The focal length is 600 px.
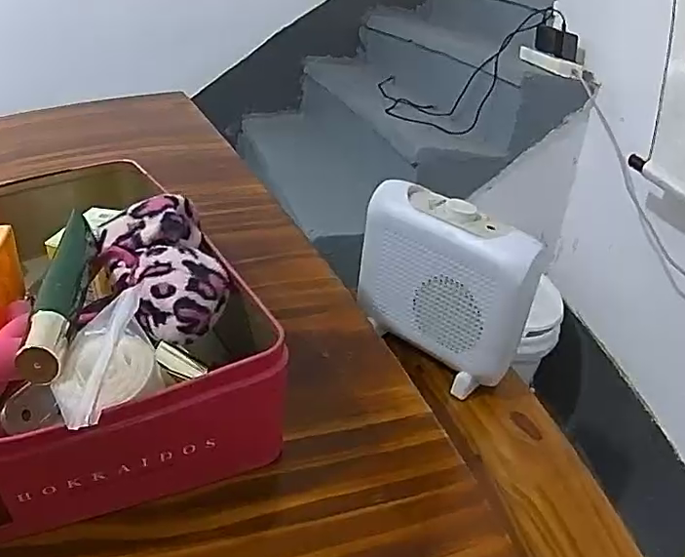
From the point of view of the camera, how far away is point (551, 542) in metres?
0.601

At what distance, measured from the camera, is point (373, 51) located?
1.883m

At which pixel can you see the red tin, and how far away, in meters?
(110, 465), 0.189 meters

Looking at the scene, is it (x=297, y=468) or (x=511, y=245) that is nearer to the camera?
(x=297, y=468)

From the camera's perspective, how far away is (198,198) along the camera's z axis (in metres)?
0.480

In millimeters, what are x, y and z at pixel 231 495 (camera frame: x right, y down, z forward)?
(-43, 87, 226)

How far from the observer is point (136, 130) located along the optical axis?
0.648 metres

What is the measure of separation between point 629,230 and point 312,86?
1113mm

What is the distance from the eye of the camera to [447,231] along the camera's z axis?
707mm

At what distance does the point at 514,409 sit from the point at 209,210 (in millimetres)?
521

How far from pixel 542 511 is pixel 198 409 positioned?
1.865ft

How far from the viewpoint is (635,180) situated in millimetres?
1123

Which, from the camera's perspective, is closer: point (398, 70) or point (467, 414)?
point (467, 414)

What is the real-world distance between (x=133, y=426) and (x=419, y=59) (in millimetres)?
1612

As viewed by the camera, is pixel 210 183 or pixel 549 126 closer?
pixel 210 183

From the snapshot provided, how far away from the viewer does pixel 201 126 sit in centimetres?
66.7

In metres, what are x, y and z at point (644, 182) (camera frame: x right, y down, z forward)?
(0.621, -0.215, 1.096)

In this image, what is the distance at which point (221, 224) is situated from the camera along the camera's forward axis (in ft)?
1.447
